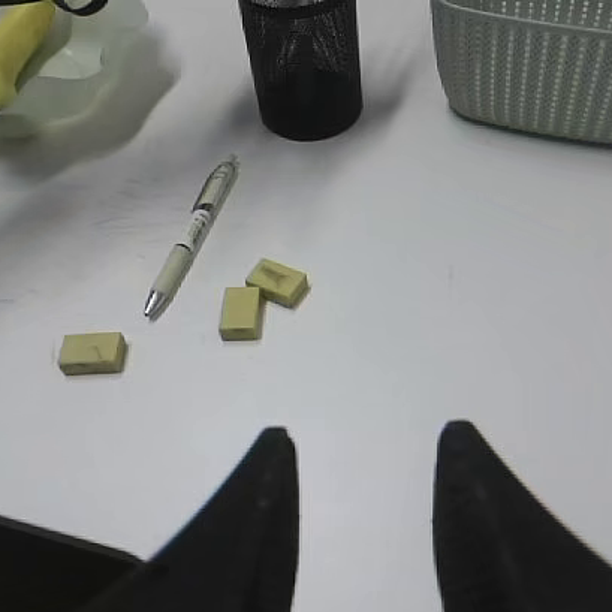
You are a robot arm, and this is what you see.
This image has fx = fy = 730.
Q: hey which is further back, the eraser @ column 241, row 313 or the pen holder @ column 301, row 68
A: The pen holder
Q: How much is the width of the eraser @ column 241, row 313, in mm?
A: 22mm
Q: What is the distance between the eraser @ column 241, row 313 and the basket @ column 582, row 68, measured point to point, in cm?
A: 24.6cm
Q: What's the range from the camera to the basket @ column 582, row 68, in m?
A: 0.436m
